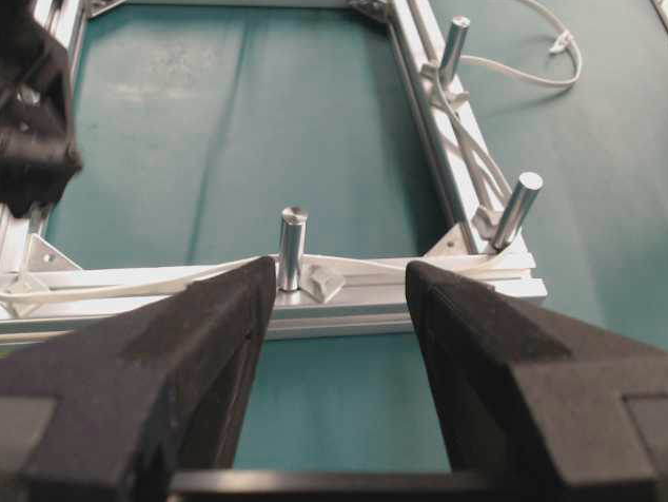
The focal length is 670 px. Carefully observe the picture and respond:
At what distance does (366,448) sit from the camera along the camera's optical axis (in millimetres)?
323

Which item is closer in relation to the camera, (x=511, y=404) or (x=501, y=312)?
(x=511, y=404)

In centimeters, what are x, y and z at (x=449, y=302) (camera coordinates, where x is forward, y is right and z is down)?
(11.2, 1.9, 0.9)

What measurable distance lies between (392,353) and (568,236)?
0.506ft

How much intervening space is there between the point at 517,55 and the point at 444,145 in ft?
0.59

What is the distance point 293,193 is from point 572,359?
0.36 meters

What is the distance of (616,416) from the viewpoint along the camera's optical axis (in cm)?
6.9

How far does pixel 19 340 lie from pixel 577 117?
419 mm

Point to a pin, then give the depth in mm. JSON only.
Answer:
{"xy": [292, 249], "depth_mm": 323}

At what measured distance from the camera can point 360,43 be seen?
1.816 feet

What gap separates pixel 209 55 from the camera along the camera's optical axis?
0.52 meters

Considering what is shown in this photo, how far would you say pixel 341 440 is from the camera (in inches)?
12.80

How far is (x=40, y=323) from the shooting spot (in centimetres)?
32.3

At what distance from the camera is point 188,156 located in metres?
0.44

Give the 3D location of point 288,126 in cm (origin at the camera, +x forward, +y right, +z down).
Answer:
(47.5, -3.2, -8.9)

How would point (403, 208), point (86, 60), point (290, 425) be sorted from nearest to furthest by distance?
point (290, 425) → point (403, 208) → point (86, 60)

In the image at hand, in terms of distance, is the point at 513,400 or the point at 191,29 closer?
the point at 513,400

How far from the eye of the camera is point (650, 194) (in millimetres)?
468
